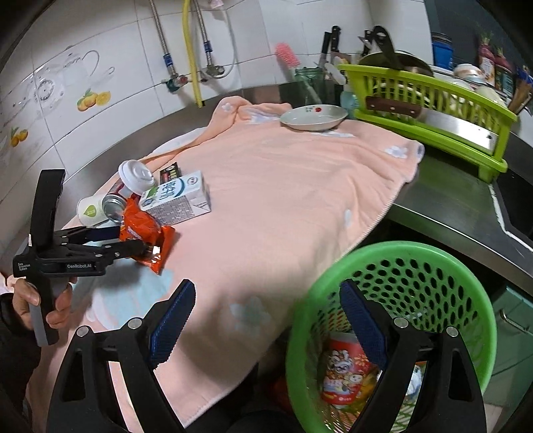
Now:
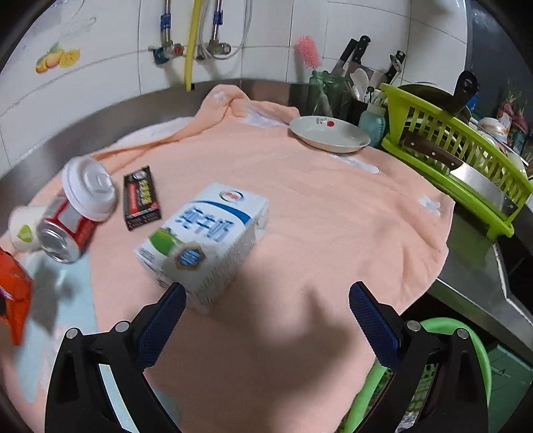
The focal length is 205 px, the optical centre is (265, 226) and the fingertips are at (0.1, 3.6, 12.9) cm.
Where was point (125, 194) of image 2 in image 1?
[161, 180]
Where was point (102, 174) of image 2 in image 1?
[144, 169]
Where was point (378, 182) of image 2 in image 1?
[344, 142]
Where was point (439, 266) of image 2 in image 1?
[393, 191]
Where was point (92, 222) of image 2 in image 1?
[139, 196]
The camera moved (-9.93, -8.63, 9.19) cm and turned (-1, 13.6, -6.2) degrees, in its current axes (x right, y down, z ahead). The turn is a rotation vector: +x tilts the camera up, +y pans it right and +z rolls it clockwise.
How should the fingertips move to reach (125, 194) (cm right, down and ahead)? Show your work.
In image 1: (161, 180)
Lens distortion: too large to triangulate
Estimated depth ≈ 21.2 cm
Right of the camera ≈ -17.7 cm
Down from the camera ≈ -4.1 cm
Offset = (right, down, depth) − fingertips = (-17.7, -4.1, 21.2) − (0.1, 3.6, 12.9) = (-17.8, -7.7, 8.3) cm
If I closed now, would that point be between the fingertips? no
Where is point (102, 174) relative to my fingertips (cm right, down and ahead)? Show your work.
In image 1: (144, 169)
Lens distortion: too large to triangulate
Estimated depth ≈ 20.0 cm
Right of the camera ≈ -21.5 cm
Down from the camera ≈ -6.9 cm
Offset = (right, down, depth) − fingertips = (-21.5, -6.9, 20.0) − (0.1, 3.6, 12.9) = (-21.6, -10.5, 7.1) cm
If I closed now, would that point be between the fingertips? no
